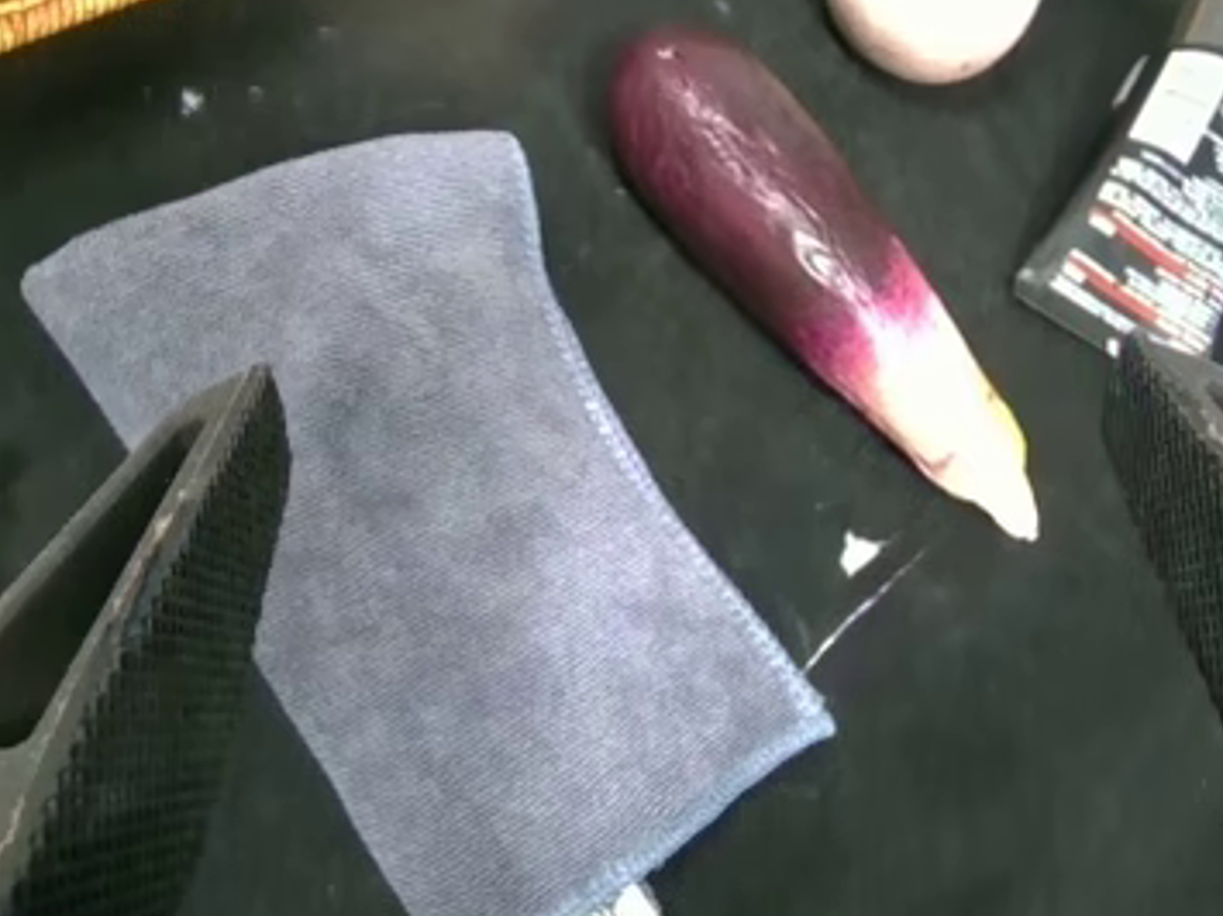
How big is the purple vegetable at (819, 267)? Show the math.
True size ≈ 17.4 cm
Edges: (631, 45), (1039, 526)
Apparent size = sqrt((1039 - 631)^2 + (526 - 45)^2) = 631 px
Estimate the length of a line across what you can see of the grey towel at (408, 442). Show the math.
True size ≈ 16.6 cm
Edges: (245, 179), (665, 855)
Apparent size = sqrt((665 - 245)^2 + (855 - 179)^2) = 796 px
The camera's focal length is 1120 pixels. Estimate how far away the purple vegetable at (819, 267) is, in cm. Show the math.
Distance from the camera = focal length * true size / apparent size = 1120 * 17.4 / 631 = 30.9 cm
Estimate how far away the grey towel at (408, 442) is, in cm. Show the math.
Distance from the camera = focal length * true size / apparent size = 1120 * 16.6 / 796 = 23.4 cm
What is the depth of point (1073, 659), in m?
0.31
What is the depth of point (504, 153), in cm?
27.4
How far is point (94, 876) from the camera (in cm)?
7.5
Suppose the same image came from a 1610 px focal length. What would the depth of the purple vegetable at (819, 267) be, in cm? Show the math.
Distance from the camera = focal length * true size / apparent size = 1610 * 17.4 / 631 = 44.4 cm
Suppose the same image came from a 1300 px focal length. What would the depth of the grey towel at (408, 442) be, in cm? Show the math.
Distance from the camera = focal length * true size / apparent size = 1300 * 16.6 / 796 = 27.1 cm
